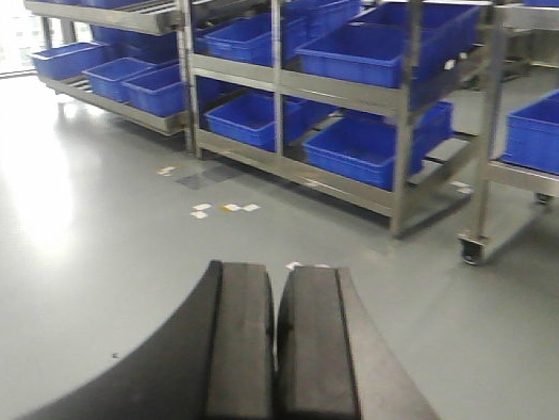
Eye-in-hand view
Q: What distance separates the surface at (102, 220) from the camera?
A: 4.66 m
B: 2.17 m
C: 1.01 m
A: B
Q: What distance separates the surface at (114, 192) from the camera?
A: 2.42 m
B: 3.80 m
C: 0.98 m
D: 1.54 m
A: A
Q: What distance separates the surface at (350, 182) from the camera?
A: 1.26 m
B: 0.76 m
C: 2.10 m
A: C
Q: What distance separates the surface at (362, 138) from the camera?
A: 2.33 m
B: 1.12 m
C: 4.83 m
D: 10.01 m
A: A
